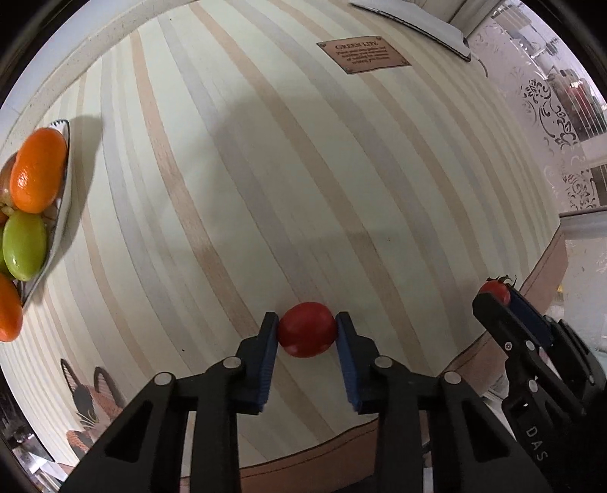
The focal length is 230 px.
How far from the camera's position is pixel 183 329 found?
126 mm

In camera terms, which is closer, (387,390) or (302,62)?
(387,390)

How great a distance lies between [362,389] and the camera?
0.222 ft

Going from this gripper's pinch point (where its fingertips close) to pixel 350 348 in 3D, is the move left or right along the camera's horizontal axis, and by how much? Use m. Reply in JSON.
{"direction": "right", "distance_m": 0.019}

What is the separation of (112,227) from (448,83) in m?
0.31

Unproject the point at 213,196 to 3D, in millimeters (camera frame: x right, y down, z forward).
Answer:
(-55, -36, 129)

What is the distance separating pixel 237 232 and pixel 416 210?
0.11 m

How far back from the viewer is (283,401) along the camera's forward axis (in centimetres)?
13.2

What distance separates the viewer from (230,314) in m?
0.13

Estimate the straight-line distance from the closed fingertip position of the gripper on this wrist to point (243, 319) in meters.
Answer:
0.04

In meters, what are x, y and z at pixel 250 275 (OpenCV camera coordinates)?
(-0.031, 0.011, 0.130)

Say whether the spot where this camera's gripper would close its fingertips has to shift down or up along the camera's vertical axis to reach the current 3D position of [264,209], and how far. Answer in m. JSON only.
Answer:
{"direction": "up", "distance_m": 0.062}

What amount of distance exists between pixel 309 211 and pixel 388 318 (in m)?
0.08

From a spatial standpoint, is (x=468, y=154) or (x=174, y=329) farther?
(x=468, y=154)

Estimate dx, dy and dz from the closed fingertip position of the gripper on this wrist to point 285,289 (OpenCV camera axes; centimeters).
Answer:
(-1.1, -1.6, 0.2)

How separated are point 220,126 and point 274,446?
0.751ft

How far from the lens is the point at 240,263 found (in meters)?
0.13

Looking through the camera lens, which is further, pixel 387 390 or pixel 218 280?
pixel 218 280

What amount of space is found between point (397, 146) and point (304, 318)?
12.8 centimetres

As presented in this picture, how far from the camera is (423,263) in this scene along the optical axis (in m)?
0.14

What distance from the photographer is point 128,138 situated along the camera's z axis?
12.2 cm

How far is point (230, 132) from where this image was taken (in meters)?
0.13

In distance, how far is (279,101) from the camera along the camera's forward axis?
0.433 feet

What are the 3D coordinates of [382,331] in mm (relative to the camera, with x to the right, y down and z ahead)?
(49, 47, 137)

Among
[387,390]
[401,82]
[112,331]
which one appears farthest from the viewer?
[401,82]

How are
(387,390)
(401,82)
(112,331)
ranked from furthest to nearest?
(401,82), (112,331), (387,390)
